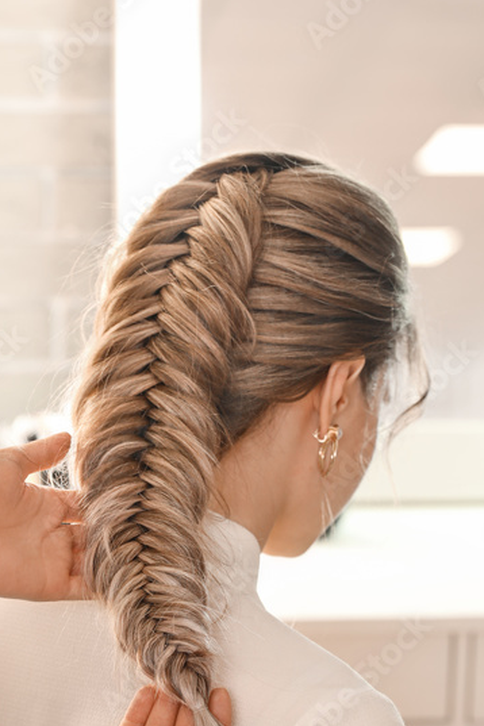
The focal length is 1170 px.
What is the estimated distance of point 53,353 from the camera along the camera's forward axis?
5.81 feet

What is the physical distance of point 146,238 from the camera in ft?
2.67

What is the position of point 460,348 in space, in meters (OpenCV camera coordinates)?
(0.34, -0.02, 1.85)

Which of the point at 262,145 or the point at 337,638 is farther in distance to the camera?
the point at 262,145

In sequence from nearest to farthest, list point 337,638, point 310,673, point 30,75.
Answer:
point 310,673, point 337,638, point 30,75

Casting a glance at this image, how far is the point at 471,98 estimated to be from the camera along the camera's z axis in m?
1.83

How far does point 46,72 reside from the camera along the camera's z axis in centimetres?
173

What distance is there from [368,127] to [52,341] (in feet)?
1.90

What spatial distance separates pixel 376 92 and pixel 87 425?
3.79ft

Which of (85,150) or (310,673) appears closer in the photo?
(310,673)

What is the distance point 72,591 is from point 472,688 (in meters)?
0.78

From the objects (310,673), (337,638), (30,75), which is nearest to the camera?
(310,673)

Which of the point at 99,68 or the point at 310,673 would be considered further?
the point at 99,68

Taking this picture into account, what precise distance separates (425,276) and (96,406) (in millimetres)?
1129

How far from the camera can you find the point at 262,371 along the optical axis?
2.56ft

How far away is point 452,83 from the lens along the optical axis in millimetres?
1828

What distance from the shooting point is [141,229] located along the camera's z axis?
82 centimetres

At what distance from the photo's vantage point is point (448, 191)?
1.84 m

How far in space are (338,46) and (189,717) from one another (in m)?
1.33

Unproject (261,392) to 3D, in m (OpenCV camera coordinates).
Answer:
(0.01, 0.02, 0.78)

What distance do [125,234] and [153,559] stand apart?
0.25 m

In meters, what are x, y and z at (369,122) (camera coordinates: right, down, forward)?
(0.19, -0.36, 1.82)

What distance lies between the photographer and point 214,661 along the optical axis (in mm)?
724
